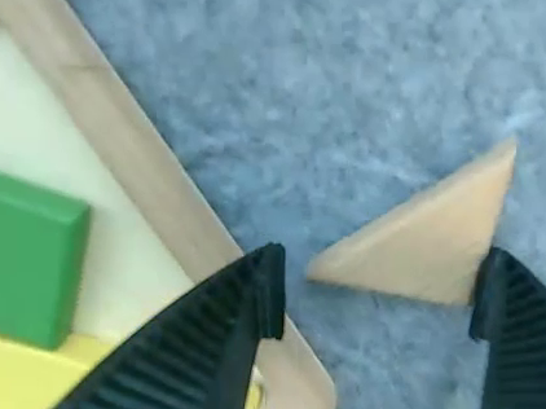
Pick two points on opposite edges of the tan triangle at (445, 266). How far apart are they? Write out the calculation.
True span ≈ 2.4 cm
Endpoints: (406, 202), (468, 304)
Span in pixels = sqrt((468 - 406)^2 + (304 - 202)^2) = 119 px
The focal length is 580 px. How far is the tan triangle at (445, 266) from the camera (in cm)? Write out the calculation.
Depth = focal length * true span / span in pixels = 580 * 2.4 / 119 = 11.7 cm
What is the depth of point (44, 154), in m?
0.12
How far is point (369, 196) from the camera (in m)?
0.12
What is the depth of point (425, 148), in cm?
11.6
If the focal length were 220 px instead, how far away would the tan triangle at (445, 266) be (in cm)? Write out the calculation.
Depth = focal length * true span / span in pixels = 220 * 2.4 / 119 = 4.4 cm
